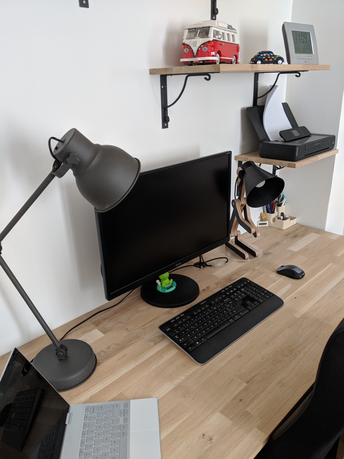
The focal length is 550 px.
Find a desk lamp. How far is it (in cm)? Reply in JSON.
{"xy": [254, 197], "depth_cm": 202.9}
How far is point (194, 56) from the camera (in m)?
1.70
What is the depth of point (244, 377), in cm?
149.9
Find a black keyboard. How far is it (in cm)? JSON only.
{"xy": [221, 319], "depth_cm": 168.0}
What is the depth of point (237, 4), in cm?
195.5
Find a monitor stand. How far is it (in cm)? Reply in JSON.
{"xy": [173, 297], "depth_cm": 181.3}
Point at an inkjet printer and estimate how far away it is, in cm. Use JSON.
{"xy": [292, 136], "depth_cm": 211.5}
